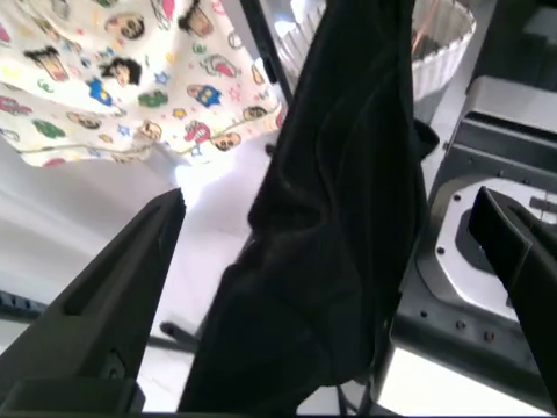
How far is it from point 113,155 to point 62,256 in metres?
0.63

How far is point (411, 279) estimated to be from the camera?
0.37 meters

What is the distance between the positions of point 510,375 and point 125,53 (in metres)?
0.62

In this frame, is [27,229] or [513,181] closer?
[513,181]

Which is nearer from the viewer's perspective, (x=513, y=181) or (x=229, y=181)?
(x=513, y=181)

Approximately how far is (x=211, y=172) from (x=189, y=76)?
2.902 feet

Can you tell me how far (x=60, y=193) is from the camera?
3.737 ft

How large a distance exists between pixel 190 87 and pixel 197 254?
0.82 metres

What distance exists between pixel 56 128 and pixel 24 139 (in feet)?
0.22

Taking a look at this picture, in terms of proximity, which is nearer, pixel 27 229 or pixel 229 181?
pixel 27 229

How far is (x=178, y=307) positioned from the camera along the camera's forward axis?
128.0 centimetres

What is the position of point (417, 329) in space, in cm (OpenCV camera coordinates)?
(12.9, 11.2, 34.3)

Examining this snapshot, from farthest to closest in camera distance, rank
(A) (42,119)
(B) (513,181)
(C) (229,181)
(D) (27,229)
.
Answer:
(C) (229,181), (D) (27,229), (A) (42,119), (B) (513,181)

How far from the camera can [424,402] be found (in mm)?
298

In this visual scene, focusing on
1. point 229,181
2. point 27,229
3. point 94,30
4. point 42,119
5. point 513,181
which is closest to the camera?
point 513,181

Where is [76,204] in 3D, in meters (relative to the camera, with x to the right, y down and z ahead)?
(-0.621, -0.012, 1.188)

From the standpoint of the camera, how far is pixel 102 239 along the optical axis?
51.36 inches

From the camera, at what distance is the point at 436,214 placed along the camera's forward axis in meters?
0.38

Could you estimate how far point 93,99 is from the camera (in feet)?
2.04

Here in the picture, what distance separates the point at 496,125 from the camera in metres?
0.40

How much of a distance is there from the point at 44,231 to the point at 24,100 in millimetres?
640

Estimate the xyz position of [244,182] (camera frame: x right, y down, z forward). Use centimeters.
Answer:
(-12.6, -9.9, 144.1)

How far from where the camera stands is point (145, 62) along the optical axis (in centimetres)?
56.6
